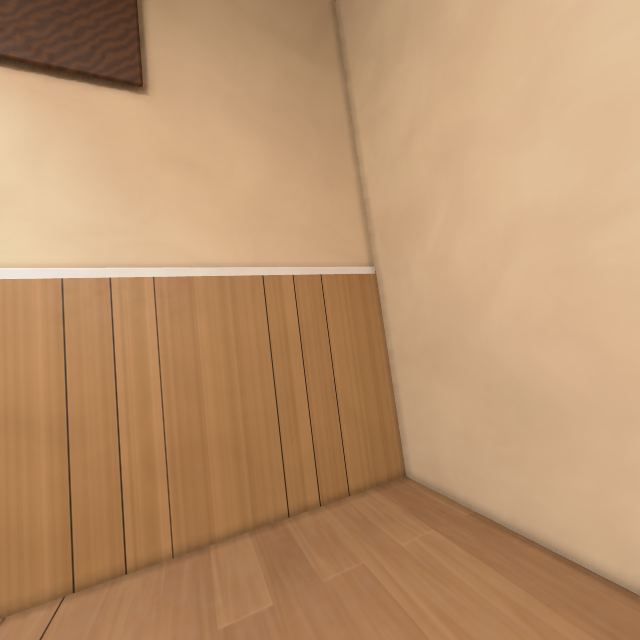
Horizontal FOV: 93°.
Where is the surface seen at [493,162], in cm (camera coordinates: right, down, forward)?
(50.0, -45.4, 86.7)

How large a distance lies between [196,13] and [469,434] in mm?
2010

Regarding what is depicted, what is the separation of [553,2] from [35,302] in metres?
1.601

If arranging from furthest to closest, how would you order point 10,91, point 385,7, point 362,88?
point 362,88
point 385,7
point 10,91

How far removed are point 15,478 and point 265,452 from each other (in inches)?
28.23

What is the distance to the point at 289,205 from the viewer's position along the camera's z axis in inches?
52.27

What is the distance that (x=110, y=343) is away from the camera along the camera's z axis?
98.9 centimetres

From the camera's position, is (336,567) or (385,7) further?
(385,7)

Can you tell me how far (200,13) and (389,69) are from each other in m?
0.854

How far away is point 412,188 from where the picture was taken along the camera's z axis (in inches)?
46.25

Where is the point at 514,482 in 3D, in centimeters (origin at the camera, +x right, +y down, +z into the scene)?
(57.0, 47.6, 88.0)

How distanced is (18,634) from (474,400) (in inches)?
54.27

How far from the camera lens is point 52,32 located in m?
1.034

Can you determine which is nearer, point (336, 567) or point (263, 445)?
point (336, 567)

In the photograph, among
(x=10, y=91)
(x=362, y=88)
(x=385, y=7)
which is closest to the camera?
(x=10, y=91)

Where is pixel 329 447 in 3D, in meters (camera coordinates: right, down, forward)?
(0.039, 0.520, 1.226)

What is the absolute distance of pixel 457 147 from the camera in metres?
0.974

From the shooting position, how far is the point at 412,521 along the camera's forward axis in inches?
39.57

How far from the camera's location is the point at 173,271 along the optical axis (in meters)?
1.094

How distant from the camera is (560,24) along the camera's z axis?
69.5cm

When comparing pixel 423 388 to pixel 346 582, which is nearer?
pixel 346 582

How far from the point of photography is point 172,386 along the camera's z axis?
104.0 centimetres

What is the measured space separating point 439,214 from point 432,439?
84.9 cm
